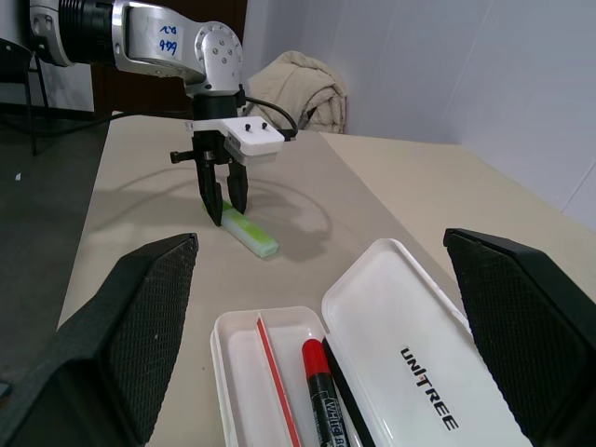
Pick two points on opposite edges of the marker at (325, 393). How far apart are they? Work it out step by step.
Actual size ≈ 1.7 cm
Opposite edges: (310, 396), (334, 392)
Size in pixels = √((334 − 310)² + (396 − 392)²) = 24 px
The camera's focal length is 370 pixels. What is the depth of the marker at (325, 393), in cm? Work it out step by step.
Depth = focal length × actual size / size in pixels = 370 × 1.7 / 24 = 26.2 cm
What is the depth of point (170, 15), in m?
0.306
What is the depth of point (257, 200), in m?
0.487
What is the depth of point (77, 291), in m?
0.303
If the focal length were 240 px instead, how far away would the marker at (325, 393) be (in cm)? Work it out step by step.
Depth = focal length × actual size / size in pixels = 240 × 1.7 / 24 = 17.0 cm
